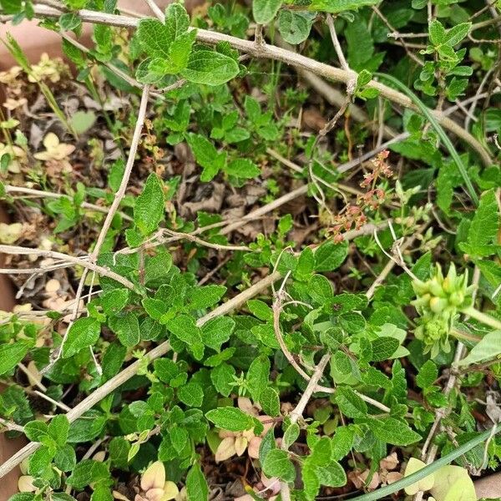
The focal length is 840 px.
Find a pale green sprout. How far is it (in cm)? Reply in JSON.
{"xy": [440, 307], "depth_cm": 40.5}
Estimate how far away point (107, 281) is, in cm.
48.3
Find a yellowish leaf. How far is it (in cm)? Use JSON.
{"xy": [422, 482], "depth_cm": 48.7}
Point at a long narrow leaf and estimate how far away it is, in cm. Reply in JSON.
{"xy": [437, 129], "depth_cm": 51.4}
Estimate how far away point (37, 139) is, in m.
0.618
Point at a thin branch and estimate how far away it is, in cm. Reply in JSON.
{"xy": [284, 58], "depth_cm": 49.6}
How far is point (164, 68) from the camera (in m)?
0.453
